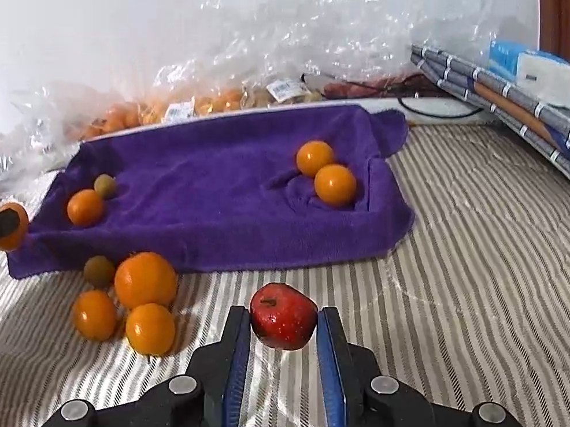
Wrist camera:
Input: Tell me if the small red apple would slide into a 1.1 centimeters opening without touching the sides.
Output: No
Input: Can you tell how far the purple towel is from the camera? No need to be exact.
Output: Roughly 33 centimeters
